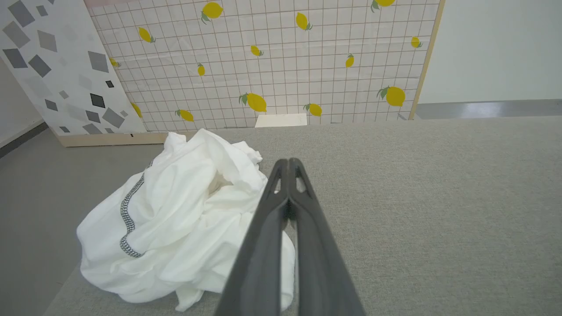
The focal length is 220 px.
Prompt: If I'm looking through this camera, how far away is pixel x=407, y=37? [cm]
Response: Roughly 75.1 cm.

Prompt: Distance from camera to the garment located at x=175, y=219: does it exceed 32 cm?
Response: No.

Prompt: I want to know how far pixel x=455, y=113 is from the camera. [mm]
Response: Roughly 1092 mm from the viewpoint.

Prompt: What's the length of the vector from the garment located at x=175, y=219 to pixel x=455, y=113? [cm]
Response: 137.7 cm

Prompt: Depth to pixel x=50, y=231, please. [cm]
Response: Depth: 74.2 cm.

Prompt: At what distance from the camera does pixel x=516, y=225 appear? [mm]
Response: 219 mm, roughly.

